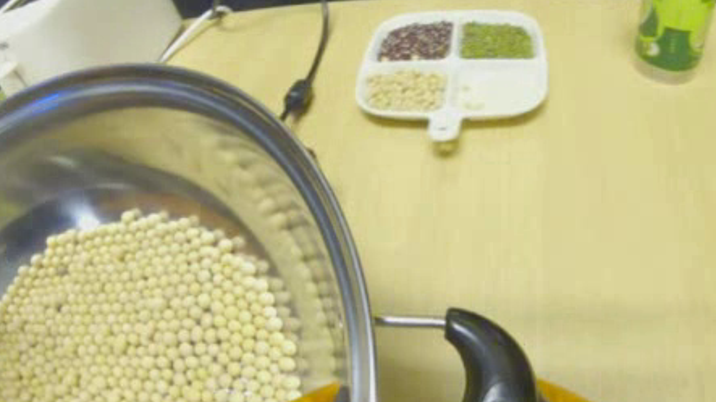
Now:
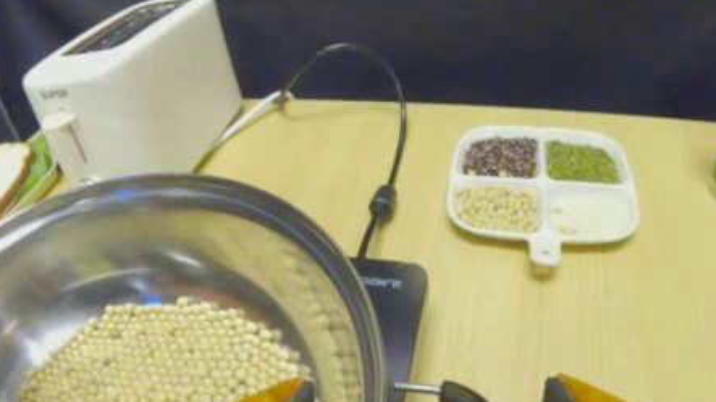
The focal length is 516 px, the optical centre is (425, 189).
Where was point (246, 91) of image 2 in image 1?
[184, 13]
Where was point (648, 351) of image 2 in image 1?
[550, 221]
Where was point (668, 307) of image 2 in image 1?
[574, 178]
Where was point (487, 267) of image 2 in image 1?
[393, 148]
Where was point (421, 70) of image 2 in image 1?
out of view
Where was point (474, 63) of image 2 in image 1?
out of view
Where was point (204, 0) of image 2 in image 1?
out of view
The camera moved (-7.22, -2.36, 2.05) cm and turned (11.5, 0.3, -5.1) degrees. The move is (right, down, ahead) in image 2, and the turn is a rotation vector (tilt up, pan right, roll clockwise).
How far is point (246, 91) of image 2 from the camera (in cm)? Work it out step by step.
In image 1: (184, 13)
Lens distortion: too large to triangulate
Depth by eye ≈ 66.1 cm
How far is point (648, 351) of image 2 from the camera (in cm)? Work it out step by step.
In image 1: (550, 221)
Lens distortion: too large to triangulate
Depth by eye ≈ 30.7 cm
